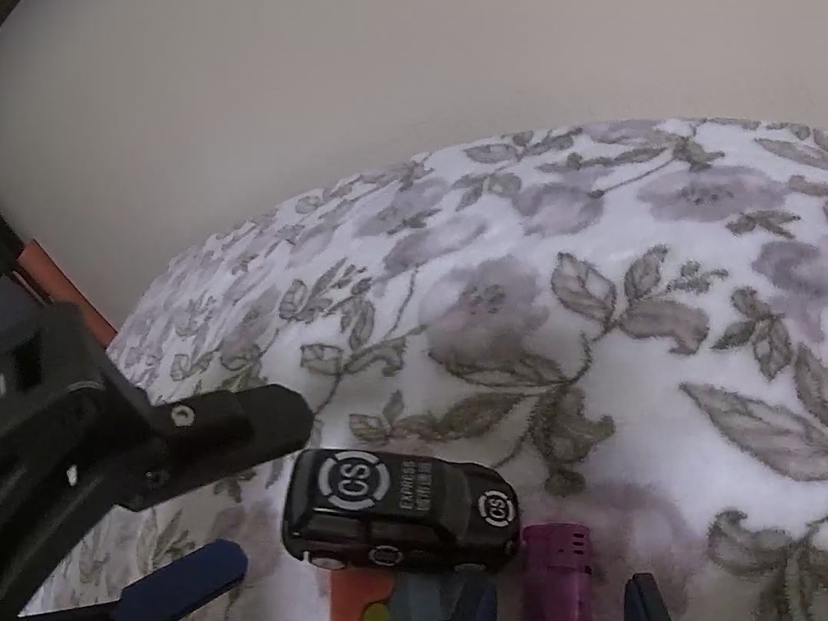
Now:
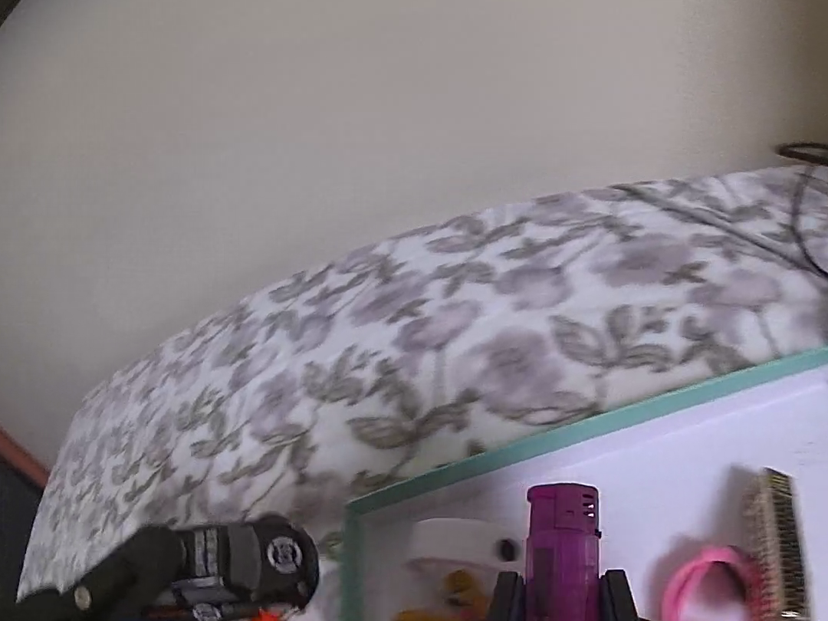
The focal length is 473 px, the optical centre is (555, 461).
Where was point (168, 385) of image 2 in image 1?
[279, 254]
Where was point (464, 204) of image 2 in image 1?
[802, 110]
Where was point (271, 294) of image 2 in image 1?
[467, 154]
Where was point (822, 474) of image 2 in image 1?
out of view
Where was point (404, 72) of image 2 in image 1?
out of view
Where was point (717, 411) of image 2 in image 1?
out of view
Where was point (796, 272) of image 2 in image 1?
out of view
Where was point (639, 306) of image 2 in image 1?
out of view
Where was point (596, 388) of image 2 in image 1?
out of view
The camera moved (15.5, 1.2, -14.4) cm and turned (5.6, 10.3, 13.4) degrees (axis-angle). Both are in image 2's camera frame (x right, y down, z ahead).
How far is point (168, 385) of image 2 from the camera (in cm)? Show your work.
Same point in image 1: (279, 254)
Lens distortion: too large to triangulate
Estimated depth ≈ 43.6 cm
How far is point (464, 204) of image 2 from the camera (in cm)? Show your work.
Same point in image 1: (802, 110)
Lens distortion: too large to triangulate
Estimated depth ≈ 40.6 cm
